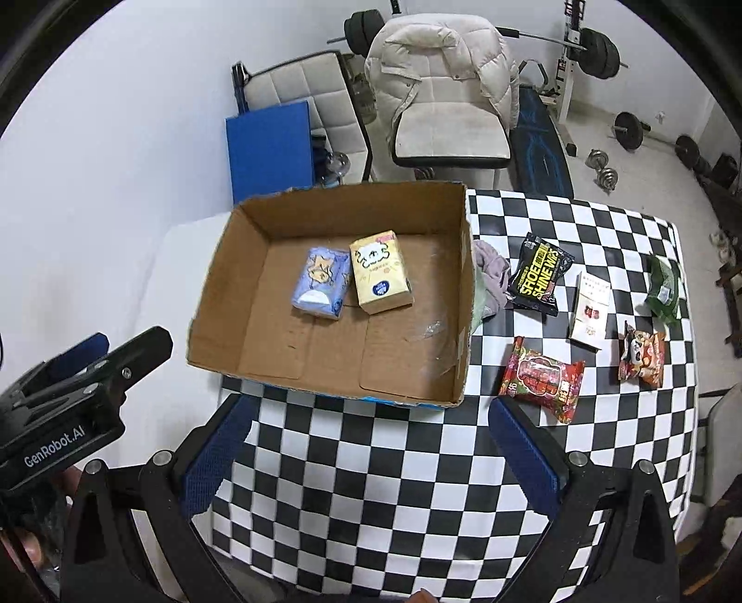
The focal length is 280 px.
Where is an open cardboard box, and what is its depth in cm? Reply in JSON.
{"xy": [218, 282], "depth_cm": 36.0}
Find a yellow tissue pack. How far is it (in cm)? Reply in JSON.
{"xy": [380, 273], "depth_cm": 33.9}
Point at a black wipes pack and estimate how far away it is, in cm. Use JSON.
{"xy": [540, 273], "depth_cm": 33.2}
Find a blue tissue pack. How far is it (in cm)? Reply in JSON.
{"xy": [321, 282], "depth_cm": 37.8}
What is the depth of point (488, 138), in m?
0.825
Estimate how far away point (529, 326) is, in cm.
33.0
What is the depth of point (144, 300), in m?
0.527
